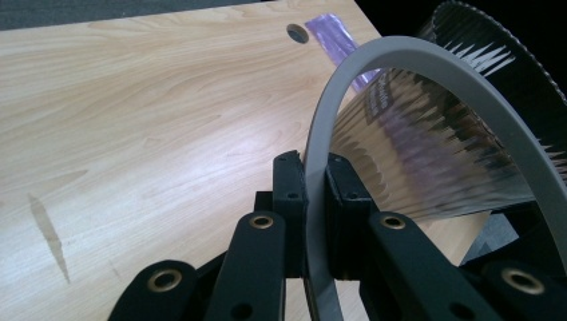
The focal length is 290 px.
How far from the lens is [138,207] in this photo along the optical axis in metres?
0.318

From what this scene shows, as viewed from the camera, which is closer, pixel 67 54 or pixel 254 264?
pixel 254 264

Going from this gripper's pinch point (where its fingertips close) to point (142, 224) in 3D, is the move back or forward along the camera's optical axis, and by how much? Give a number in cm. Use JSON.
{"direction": "forward", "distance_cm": 19.9}

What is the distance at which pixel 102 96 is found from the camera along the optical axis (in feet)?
1.149

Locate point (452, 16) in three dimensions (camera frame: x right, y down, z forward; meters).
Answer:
(0.178, -0.152, 0.303)

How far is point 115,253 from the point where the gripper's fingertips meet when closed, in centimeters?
26.7

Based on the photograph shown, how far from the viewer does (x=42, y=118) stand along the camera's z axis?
312 mm

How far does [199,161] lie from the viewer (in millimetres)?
371

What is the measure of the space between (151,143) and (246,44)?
0.246 m

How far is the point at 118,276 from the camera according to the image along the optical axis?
0.285 metres

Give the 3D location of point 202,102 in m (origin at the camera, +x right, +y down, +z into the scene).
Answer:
(-0.114, -0.082, 0.409)

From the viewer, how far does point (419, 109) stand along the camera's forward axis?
0.805 ft

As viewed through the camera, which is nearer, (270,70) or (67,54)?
(67,54)

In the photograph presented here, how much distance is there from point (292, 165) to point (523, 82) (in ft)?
1.188

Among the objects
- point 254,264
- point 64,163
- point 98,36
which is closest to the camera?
point 254,264

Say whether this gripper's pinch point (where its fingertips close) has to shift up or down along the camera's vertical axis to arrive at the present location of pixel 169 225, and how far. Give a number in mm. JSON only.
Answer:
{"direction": "down", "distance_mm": 65}

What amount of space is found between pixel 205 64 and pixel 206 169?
0.559 feet

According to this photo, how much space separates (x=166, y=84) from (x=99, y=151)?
12.6 cm

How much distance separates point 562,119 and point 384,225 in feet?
1.205

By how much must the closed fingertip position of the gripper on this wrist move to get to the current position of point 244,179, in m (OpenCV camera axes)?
(-0.062, 0.018, 0.274)

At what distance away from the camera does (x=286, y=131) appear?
0.454 metres

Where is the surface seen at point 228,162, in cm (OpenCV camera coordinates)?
(-7.4, 0.2, 38.8)

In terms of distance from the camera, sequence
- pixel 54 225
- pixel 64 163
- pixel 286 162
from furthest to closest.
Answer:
pixel 64 163 > pixel 54 225 > pixel 286 162

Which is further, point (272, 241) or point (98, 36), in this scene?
point (98, 36)

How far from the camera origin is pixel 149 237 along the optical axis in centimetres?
31.1

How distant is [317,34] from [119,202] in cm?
47.9

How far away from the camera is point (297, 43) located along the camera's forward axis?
55.3cm
